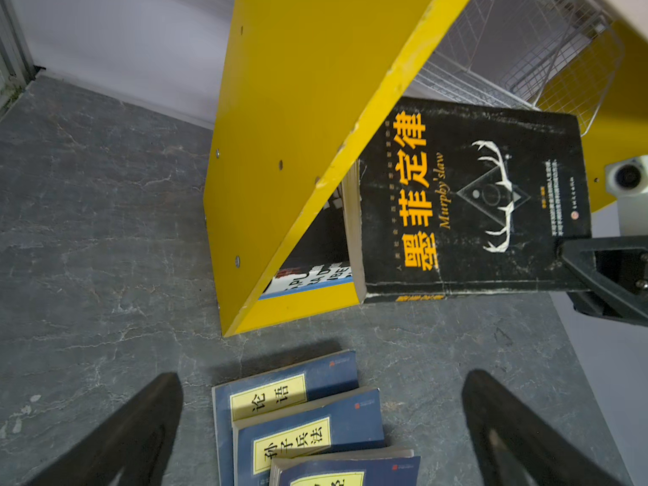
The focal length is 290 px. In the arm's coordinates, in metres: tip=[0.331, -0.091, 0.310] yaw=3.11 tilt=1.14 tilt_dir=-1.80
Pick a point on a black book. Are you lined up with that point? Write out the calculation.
Black book: pixel (466, 199)
Spot straight below the gripper: (203, 434)
Gap right in the picture ≈ 0.131 m
Gap up in the picture ≈ 0.130 m
Picture right, in the arm's axes = (cos(yaw), sin(yaw)) = (cos(3.11), sin(3.11)) = (-1.000, 0.032)
Picture up, in the arm's axes = (-sin(yaw), cos(yaw)) = (-0.032, -1.000)
Move = gap right × picture right + gap up × picture up = 0.131 × (-1.000, 0.032) + 0.130 × (-0.032, -1.000) = (-0.135, -0.126) m
Goal = tip + move = (0.331, -0.091) + (-0.135, -0.126) = (0.196, -0.217) m
Length of the move = √((-0.135)² + (-0.126)²) = 0.185 m
Lined up (within 0.02 m)? 0.185 ≥ 0.02, so no
